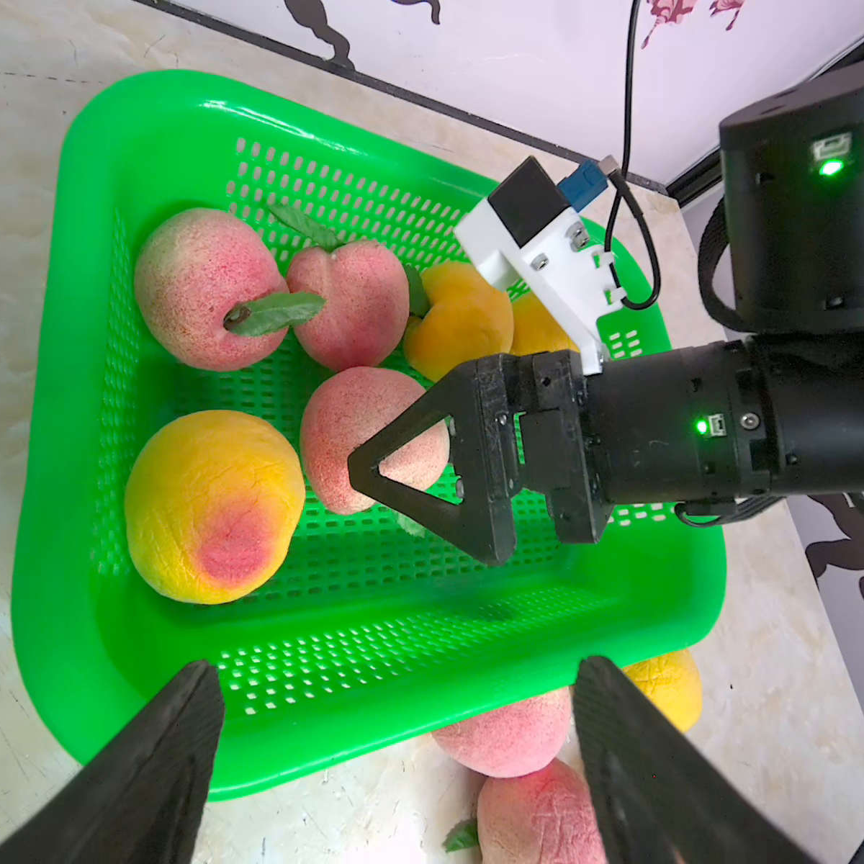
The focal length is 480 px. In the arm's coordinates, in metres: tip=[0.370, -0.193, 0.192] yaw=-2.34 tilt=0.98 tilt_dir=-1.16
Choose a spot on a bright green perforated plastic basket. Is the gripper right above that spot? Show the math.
Bright green perforated plastic basket: pixel (47, 479)
Going straight down, the gripper lands at: (236, 663)
Error right in the picture ≈ -0.073 m
Error up in the picture ≈ 0.049 m
Picture right, in the arm's axes = (cos(yaw), sin(yaw)) = (cos(-2.34), sin(-2.34)) = (-0.696, -0.718)
Picture up, in the arm's axes = (-sin(yaw), cos(yaw)) = (0.718, -0.696)
Move = error right · picture right + error up · picture up = -0.073 · (-0.696, -0.718) + 0.049 · (0.718, -0.696) = (0.086, 0.018) m
Goal = tip + move = (0.370, -0.193) + (0.086, 0.018) = (0.456, -0.175) m
Distance to move = √(0.086² + 0.018²) = 0.088 m
Lined up (within 0.02 m)? 0.088 ≥ 0.02, so no
